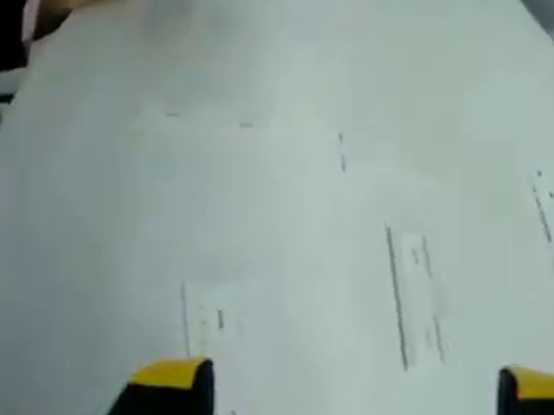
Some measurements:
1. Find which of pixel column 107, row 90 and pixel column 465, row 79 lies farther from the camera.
pixel column 465, row 79
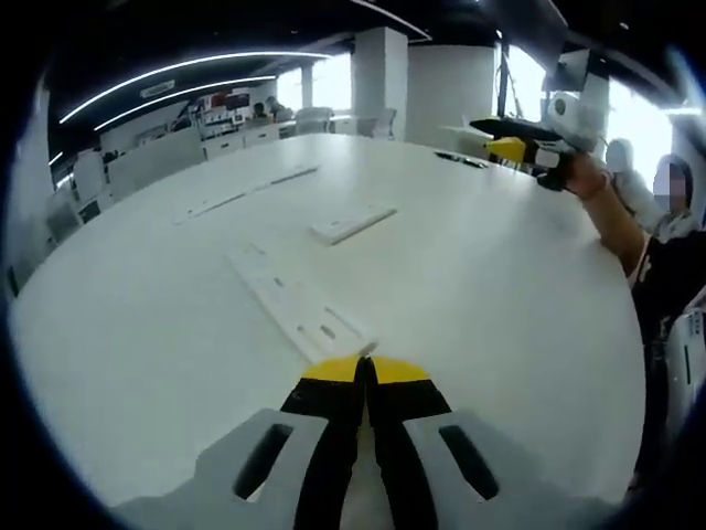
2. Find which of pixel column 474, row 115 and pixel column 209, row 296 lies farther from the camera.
pixel column 474, row 115
